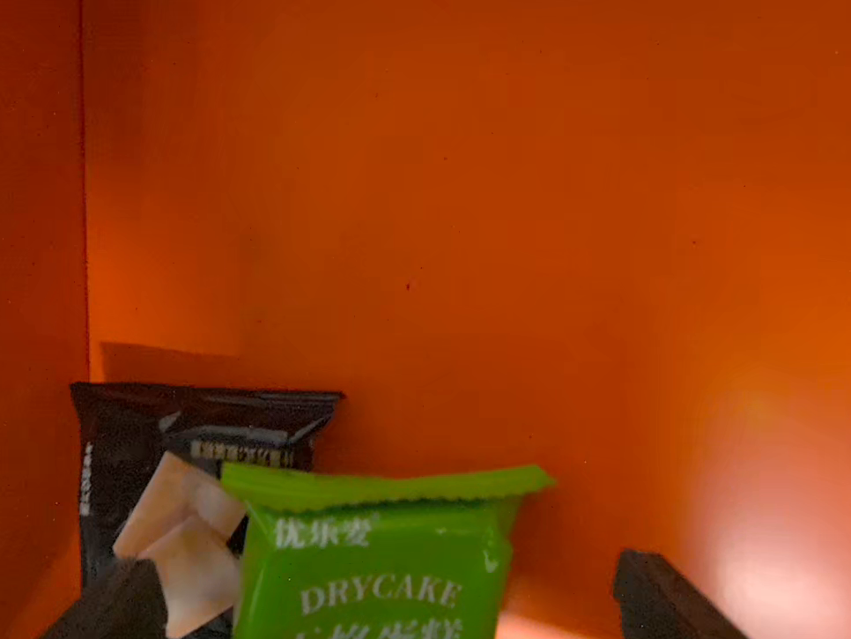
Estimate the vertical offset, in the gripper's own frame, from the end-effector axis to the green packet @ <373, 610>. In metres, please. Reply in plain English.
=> Offset is 0.002 metres down.
